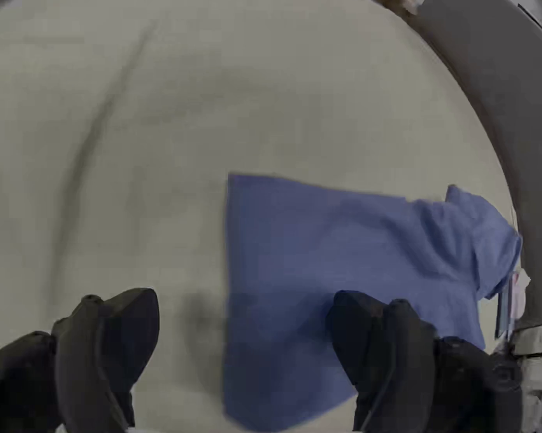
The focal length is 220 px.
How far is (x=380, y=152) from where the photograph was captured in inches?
8.94

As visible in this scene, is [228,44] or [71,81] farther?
[228,44]

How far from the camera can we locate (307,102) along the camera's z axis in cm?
21.1

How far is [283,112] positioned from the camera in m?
0.195

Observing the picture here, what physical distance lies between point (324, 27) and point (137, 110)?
0.366 m

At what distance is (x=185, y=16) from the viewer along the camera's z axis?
0.655 ft

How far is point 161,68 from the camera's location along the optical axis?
16.5 cm

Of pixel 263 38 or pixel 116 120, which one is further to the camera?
pixel 263 38

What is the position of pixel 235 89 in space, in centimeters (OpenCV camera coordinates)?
(-3.2, -12.0, 18.5)

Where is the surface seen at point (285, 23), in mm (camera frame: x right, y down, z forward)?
(32, -300, 258)

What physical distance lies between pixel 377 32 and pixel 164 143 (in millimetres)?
601

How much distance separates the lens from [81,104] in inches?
5.08

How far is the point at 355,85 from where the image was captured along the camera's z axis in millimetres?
255

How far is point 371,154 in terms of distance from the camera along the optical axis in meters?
0.221

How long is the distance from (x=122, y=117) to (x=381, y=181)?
0.250 meters

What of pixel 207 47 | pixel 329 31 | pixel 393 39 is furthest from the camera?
pixel 393 39

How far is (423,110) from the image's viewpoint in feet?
1.046

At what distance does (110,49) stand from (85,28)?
0.092 meters

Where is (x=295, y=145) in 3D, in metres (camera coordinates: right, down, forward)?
(0.022, -0.062, 0.187)

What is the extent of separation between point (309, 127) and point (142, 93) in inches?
6.28

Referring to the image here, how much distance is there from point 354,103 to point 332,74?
0.173ft

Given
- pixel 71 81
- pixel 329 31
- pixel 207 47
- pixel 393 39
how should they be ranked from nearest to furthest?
1. pixel 71 81
2. pixel 207 47
3. pixel 329 31
4. pixel 393 39

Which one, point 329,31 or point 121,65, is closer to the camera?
point 121,65
